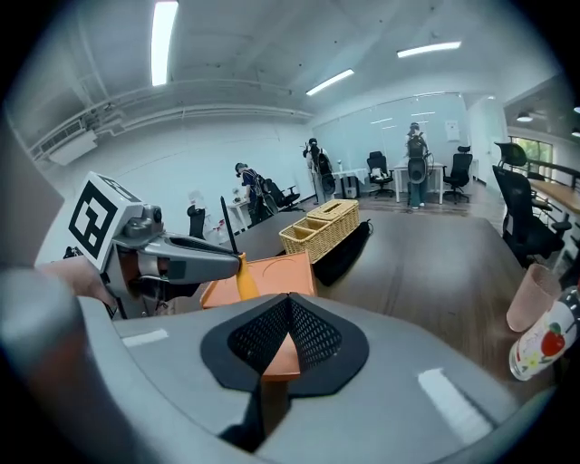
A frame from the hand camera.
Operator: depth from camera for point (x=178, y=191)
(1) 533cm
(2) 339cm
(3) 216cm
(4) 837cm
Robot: (3)
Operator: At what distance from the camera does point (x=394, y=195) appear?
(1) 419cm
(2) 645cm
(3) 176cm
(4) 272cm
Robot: (4)
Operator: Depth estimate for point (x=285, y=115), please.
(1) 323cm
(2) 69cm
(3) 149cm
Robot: (1)
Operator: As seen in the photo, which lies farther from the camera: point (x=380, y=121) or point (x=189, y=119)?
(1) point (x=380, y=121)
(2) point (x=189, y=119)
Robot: (1)
